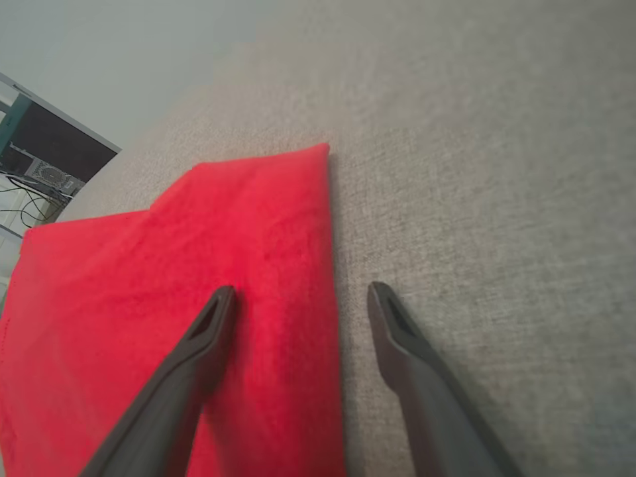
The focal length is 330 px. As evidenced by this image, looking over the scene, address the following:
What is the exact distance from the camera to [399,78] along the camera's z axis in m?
0.145

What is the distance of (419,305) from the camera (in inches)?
3.80

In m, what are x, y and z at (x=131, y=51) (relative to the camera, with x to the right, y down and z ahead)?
(-0.359, -0.360, 0.627)

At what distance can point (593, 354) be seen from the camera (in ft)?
0.234

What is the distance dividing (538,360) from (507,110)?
7.5cm

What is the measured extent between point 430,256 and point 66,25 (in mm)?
796

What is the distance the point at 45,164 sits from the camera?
1091 mm

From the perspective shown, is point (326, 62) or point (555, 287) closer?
point (555, 287)

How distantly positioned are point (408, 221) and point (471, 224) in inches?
0.78

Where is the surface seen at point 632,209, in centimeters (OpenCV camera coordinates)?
(7.2, -0.7, 7.8)

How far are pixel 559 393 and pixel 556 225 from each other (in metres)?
0.041

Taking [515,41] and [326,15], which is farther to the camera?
[326,15]

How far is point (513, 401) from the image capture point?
0.076 metres

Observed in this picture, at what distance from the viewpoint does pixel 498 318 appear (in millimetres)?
85

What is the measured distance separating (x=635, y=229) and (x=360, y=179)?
82mm

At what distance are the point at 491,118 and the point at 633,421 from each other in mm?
88

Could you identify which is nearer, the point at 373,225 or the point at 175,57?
the point at 373,225

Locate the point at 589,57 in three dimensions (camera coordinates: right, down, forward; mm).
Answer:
(77, -51, 98)

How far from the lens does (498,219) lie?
0.095m

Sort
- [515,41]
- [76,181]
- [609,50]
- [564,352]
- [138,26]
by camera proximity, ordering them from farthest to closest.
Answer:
1. [76,181]
2. [138,26]
3. [515,41]
4. [609,50]
5. [564,352]

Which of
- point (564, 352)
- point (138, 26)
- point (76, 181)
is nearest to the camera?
point (564, 352)

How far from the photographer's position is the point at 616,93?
9.0cm

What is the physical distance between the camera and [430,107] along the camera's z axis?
12.6 cm
